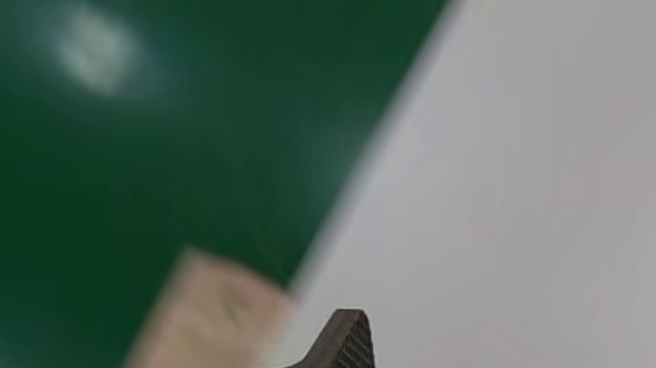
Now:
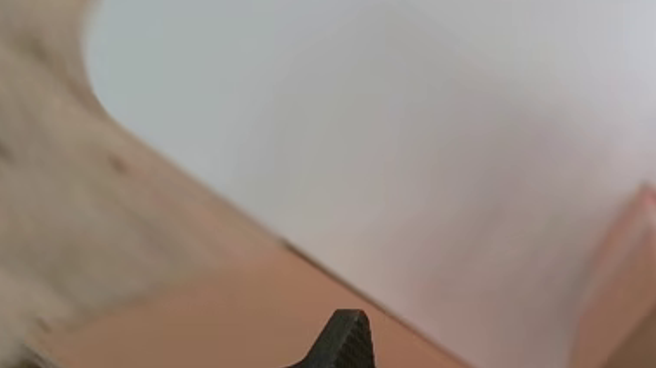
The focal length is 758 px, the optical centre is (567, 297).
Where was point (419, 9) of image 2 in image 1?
[495, 359]
